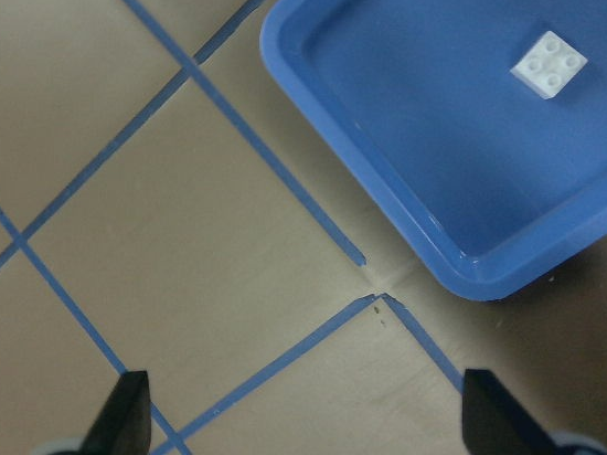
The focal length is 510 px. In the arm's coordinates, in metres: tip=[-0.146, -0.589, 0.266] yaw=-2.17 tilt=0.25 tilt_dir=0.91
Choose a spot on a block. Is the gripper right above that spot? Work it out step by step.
Block: at (551, 63)
Where the gripper would land: (365, 231)
Gap right in the image ≈ 0.129 m
Gap up in the image ≈ 0.127 m
Image right, in the arm's axes = (cos(yaw), sin(yaw)) = (cos(-2.17), sin(-2.17)) = (-0.564, -0.826)
Image up, in the arm's axes = (-sin(yaw), cos(yaw)) = (0.826, -0.564)
Move = gap right * image right + gap up * image up = 0.129 * (-0.564, -0.826) + 0.127 * (0.826, -0.564) = (0.032, -0.178) m
Goal = tip + move = (-0.146, -0.589) + (0.032, -0.178) = (-0.114, -0.767) m
Length of the move = sqrt(0.032^2 + (-0.178)^2) = 0.181 m
Lined up (within 0.02 m)? 0.181 >= 0.02, so no
